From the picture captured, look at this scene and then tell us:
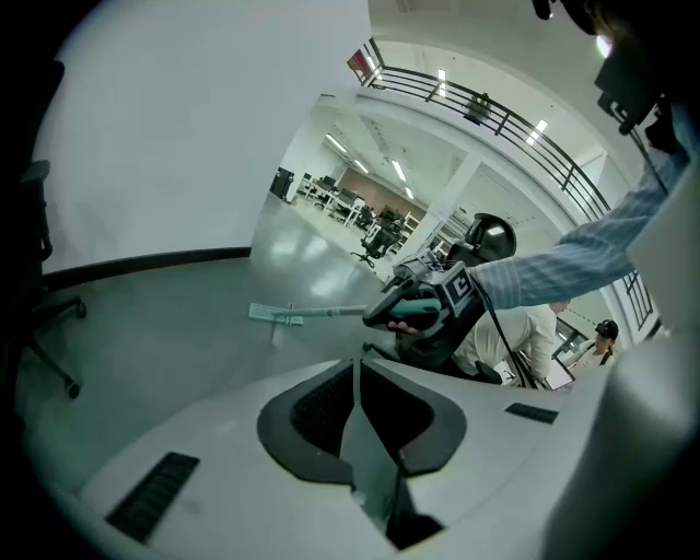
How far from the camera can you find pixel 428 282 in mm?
251

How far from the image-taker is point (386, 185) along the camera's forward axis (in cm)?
551.1

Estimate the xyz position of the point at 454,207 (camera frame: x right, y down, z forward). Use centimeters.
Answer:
(152.9, -108.9, 213.7)

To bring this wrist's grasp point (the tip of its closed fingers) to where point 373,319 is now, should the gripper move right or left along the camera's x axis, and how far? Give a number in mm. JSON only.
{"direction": "right", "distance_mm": 29}

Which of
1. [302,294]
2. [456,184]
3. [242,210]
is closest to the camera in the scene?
[242,210]

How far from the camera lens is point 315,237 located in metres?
2.955

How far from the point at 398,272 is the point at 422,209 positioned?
6039 millimetres

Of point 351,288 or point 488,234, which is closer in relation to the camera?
point 488,234

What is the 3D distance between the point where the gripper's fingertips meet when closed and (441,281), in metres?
0.179

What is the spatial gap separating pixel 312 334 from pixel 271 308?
0.335 m

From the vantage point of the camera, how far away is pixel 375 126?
3.067 m

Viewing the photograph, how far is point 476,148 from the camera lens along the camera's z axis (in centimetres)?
172.5

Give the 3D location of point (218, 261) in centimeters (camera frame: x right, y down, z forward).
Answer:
(-106.5, -14.0, 109.5)

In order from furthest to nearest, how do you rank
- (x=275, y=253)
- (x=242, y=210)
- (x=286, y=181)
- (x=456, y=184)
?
(x=286, y=181)
(x=456, y=184)
(x=275, y=253)
(x=242, y=210)

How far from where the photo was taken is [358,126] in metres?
3.338

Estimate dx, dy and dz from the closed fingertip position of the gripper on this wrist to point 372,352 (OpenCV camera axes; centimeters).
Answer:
(15.6, 55.1, 118.0)

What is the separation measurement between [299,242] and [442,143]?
2955 mm

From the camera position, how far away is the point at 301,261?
1.889 m

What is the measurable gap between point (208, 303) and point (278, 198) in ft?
12.794

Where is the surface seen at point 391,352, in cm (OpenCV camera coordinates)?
(35.1, 67.0, 141.6)

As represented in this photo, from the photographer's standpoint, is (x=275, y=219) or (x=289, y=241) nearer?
(x=289, y=241)

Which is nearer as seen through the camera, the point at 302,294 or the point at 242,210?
the point at 242,210

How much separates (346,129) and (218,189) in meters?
4.958

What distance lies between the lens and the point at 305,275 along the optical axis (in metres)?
1.717

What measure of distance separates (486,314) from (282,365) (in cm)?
121.2

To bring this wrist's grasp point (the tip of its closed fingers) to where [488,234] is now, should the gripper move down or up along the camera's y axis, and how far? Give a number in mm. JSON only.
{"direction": "up", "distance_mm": 268}

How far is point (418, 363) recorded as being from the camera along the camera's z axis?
2.524ft
